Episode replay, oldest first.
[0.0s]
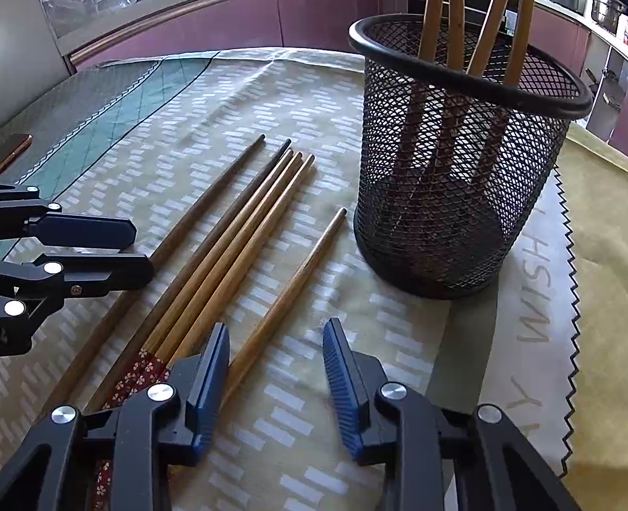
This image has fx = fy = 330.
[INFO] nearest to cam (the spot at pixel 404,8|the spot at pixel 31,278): the spot at pixel 31,278
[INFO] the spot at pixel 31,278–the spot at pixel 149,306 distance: 6.3 cm
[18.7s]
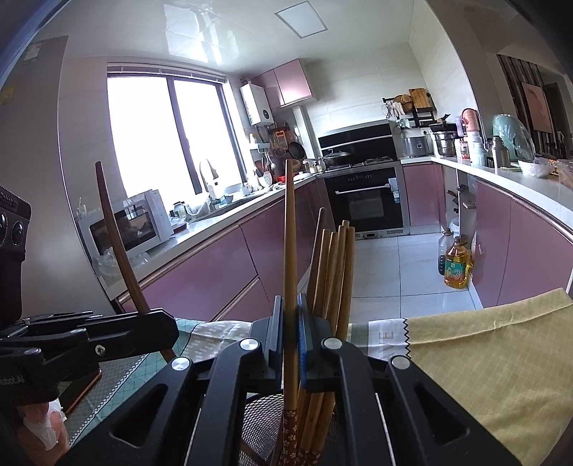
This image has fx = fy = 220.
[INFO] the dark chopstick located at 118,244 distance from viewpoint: 8.3 cm
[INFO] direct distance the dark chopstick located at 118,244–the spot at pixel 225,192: 183.9 cm
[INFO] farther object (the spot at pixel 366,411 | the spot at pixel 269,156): the spot at pixel 269,156
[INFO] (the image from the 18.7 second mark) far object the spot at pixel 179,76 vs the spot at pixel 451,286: the spot at pixel 179,76
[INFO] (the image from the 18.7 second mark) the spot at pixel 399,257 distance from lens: 178.3 cm
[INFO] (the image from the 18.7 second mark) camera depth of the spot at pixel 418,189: 185.7 cm
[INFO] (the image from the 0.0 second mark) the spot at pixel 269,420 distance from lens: 11.1 cm
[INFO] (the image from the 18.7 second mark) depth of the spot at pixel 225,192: 179.8 cm
